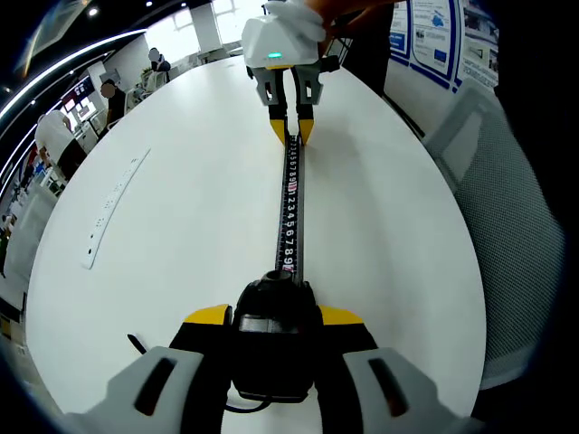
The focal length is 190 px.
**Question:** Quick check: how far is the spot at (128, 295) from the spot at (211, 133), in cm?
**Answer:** 31.8 centimeters

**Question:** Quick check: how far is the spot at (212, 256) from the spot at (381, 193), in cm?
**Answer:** 21.1 centimeters

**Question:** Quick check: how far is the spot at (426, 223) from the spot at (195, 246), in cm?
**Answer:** 27.3 centimeters

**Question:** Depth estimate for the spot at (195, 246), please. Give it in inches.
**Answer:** 7.7 inches

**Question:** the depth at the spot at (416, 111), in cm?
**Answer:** 152.2 centimeters

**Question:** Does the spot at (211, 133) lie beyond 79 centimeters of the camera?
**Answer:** nope

